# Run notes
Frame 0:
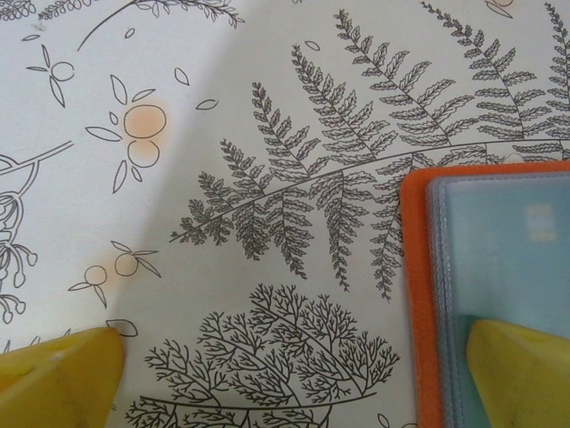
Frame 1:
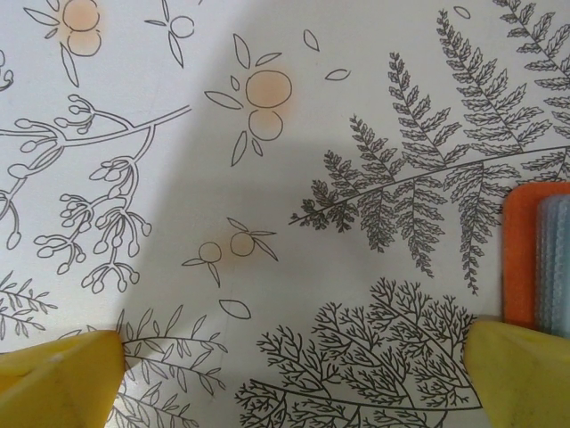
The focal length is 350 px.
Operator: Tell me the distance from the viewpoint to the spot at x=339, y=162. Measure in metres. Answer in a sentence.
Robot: The z-distance from the camera to the spot at x=339, y=162 is 0.095m.
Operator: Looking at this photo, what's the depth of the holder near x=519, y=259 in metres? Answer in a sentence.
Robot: From the look of it, the holder near x=519, y=259 is 0.092m from the camera.
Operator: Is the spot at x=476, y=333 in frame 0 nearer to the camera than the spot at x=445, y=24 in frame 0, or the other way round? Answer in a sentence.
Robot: In the comparison between the spot at x=445, y=24 in frame 0 and the spot at x=476, y=333 in frame 0, the closer to the camera is the spot at x=476, y=333 in frame 0.
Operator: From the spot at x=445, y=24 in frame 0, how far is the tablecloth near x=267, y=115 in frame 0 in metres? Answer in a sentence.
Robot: The Euclidean distance from the spot at x=445, y=24 in frame 0 to the tablecloth near x=267, y=115 in frame 0 measures 0.068m.
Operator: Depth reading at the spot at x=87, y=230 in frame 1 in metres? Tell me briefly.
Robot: The depth of the spot at x=87, y=230 in frame 1 is 0.096m.
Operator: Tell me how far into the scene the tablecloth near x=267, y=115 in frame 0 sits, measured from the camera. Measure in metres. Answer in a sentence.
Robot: The estimated depth of the tablecloth near x=267, y=115 in frame 0 from the camera is 0.108m.
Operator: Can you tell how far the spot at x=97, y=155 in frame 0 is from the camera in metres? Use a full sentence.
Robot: The distance from the camera to the spot at x=97, y=155 in frame 0 comes out to 0.104m.
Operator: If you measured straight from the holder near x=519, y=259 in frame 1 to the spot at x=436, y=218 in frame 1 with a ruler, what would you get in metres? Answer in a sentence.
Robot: The direct distance between the holder near x=519, y=259 in frame 1 and the spot at x=436, y=218 in frame 1 works out to 0.024m.
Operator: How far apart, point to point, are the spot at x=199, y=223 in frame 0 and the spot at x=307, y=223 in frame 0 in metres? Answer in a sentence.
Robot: The direct distance between the spot at x=199, y=223 in frame 0 and the spot at x=307, y=223 in frame 0 works out to 0.032m.
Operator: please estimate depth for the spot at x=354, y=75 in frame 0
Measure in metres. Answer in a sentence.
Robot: The range from the camera to the spot at x=354, y=75 in frame 0 is 0.111m.
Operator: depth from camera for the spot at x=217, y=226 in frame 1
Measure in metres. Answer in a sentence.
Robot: The photo places the spot at x=217, y=226 in frame 1 at a depth of 0.095m.
